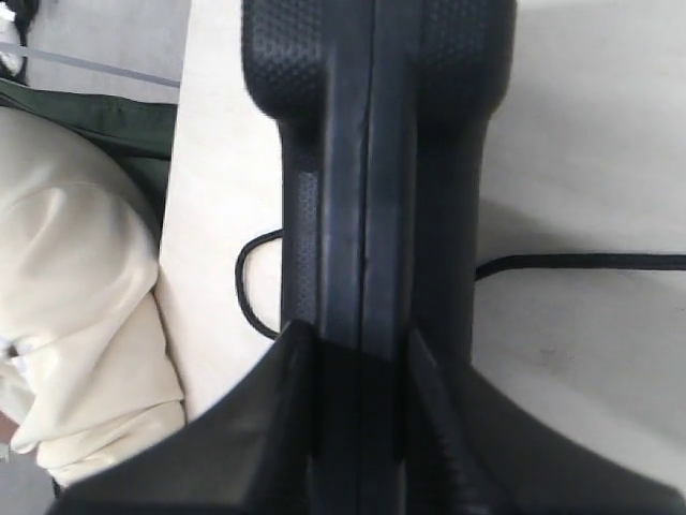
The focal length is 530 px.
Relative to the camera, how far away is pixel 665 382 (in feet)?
0.78

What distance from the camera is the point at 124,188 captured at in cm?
59.7

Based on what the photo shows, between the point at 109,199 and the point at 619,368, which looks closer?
the point at 619,368

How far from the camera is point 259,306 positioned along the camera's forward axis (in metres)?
0.44

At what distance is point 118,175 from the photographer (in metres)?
0.60

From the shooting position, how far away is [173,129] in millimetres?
666

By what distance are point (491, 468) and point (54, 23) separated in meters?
3.07

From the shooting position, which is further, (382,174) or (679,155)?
(679,155)

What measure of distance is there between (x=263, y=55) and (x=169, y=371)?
470mm

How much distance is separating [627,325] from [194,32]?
0.42 meters

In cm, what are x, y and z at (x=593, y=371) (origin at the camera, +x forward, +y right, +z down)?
(25.9, 12.2, 6.6)

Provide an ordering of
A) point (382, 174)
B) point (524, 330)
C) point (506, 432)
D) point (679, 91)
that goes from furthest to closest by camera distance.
1. point (524, 330)
2. point (679, 91)
3. point (382, 174)
4. point (506, 432)

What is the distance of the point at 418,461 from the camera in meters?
0.10

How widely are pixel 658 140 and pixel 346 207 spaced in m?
0.20

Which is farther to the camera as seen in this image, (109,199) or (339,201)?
(109,199)

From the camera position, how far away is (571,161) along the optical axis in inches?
10.31

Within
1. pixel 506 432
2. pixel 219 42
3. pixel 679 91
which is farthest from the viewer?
pixel 219 42

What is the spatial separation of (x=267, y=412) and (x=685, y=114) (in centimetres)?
23.3

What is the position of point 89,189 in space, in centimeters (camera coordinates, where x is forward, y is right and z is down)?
(51.5, -24.4, -4.6)

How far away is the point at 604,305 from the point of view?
0.25 m

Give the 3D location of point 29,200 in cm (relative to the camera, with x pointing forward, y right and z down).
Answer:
(47.4, -27.8, -3.3)

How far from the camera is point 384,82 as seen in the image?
0.10 m

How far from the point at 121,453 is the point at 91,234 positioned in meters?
0.20
